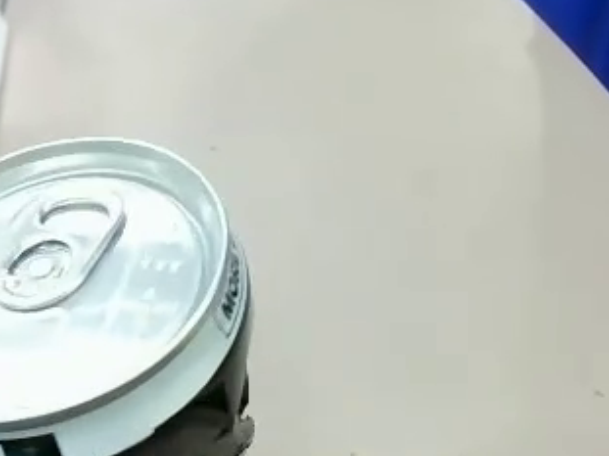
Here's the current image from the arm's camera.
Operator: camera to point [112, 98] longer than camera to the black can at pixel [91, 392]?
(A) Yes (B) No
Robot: A
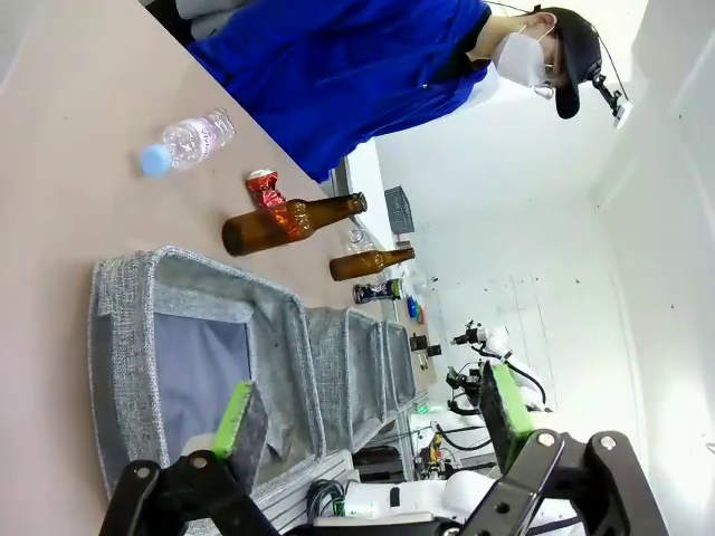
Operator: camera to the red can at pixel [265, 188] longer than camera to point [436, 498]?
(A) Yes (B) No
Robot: B
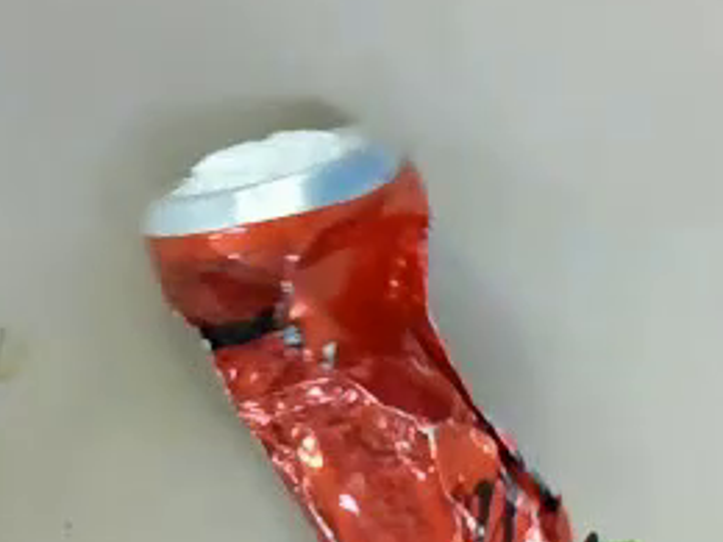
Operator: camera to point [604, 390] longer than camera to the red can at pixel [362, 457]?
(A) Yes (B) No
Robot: A
